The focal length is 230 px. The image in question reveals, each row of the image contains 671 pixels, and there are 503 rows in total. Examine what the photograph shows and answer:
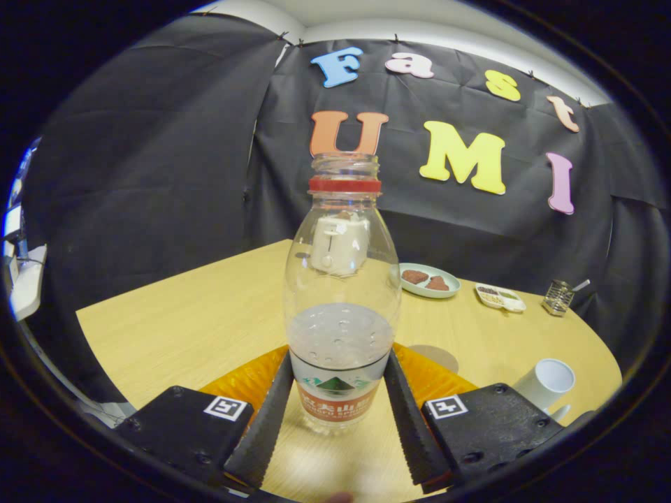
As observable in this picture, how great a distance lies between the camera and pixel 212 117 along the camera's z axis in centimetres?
63.1

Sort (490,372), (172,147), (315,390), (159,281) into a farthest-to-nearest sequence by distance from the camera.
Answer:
(172,147), (159,281), (490,372), (315,390)

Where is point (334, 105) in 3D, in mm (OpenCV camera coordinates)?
(-5, -678, 742)

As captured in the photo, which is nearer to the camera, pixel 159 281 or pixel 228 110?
pixel 159 281

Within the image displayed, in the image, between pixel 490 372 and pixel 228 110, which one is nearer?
pixel 490 372

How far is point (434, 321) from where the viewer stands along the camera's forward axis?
38.4 cm

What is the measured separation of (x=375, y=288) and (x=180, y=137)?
891mm

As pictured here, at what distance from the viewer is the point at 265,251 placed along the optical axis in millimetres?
646

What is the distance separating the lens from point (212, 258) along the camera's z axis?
2.640 ft

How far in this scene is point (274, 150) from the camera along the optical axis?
0.794 metres

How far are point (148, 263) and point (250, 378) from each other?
804 mm

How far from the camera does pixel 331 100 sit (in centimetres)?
74.1

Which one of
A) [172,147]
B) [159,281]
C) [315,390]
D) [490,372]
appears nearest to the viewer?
[315,390]

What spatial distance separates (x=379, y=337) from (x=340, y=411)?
74 millimetres

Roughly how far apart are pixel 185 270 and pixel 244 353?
2.123 ft

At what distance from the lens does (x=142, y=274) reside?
0.594 meters

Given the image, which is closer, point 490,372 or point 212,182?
point 490,372

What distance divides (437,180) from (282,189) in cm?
56.5

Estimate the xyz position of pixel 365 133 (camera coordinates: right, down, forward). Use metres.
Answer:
(0.107, -0.498, 0.733)

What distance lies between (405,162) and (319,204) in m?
0.756

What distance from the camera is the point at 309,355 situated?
0.098 meters

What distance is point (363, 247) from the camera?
0.091m

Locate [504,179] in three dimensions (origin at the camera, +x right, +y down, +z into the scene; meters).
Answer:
(0.624, -0.314, 0.640)
